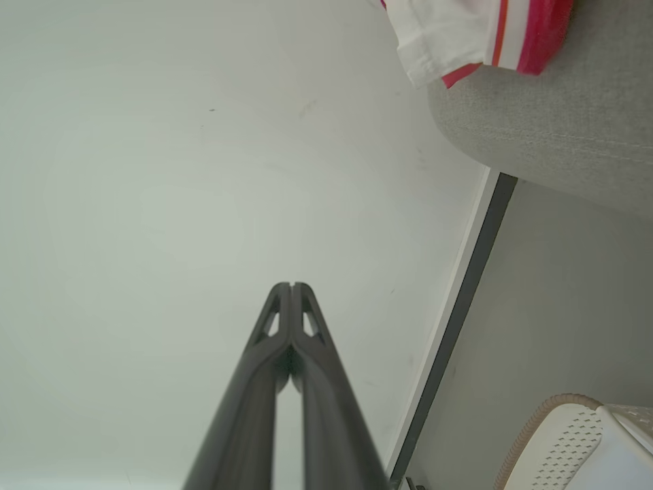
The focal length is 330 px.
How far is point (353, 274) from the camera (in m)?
0.727
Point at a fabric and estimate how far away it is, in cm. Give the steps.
Pixel: (458, 35)
Endpoints: (399, 43), (561, 43)
Size in pixels = 561 − 399 = 162 px
True size ≈ 8.7 cm
Depth = focal length × true size / size in pixels = 330 × 8.7 / 162 = 17.7 cm
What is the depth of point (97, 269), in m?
0.679
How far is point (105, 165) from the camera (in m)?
0.592
